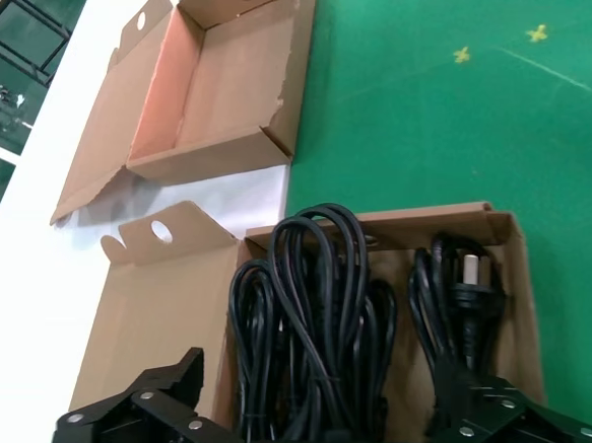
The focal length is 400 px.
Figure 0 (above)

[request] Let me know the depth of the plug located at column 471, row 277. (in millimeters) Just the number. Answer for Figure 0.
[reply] 222
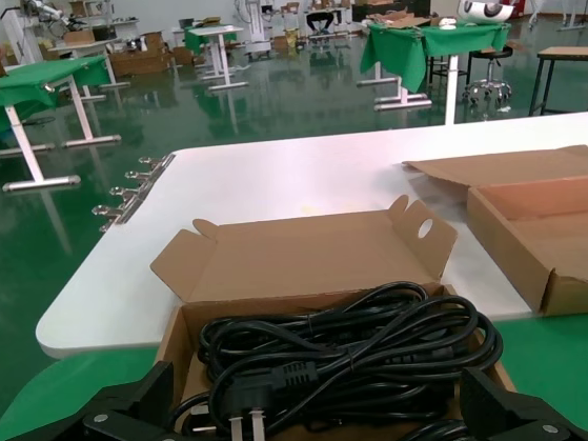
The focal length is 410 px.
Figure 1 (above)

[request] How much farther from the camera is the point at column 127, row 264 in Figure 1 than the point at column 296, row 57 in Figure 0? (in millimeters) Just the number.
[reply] 144
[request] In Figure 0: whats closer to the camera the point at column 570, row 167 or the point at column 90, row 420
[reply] point at column 90, row 420
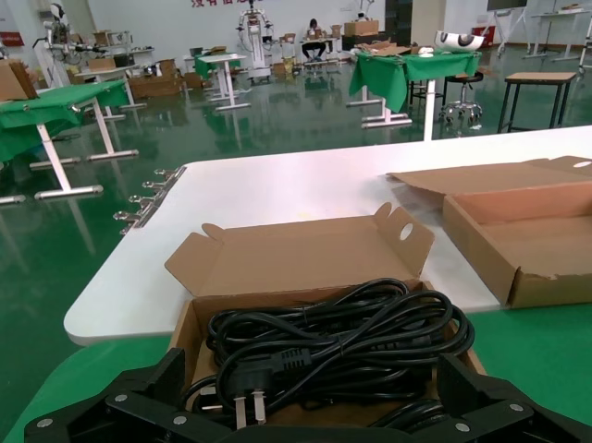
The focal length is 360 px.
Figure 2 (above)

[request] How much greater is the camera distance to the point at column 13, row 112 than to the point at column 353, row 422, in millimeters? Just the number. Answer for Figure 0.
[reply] 3060
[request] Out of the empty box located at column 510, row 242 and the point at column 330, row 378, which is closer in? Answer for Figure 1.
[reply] point at column 330, row 378
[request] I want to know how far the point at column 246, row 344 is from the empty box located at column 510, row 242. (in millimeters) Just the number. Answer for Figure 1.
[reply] 284
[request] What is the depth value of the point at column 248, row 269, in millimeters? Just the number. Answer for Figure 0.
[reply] 289
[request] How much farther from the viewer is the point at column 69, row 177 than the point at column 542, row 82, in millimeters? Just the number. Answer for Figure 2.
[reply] 882
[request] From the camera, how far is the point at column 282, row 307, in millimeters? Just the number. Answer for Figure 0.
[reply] 273
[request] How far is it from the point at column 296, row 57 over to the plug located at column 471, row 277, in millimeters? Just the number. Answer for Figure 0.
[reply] 269
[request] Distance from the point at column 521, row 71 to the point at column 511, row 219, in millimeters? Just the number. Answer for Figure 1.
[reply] 4914
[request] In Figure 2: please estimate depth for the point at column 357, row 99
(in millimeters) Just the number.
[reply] 5077
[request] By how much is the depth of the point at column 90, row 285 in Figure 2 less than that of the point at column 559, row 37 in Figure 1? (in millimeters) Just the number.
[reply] 5113
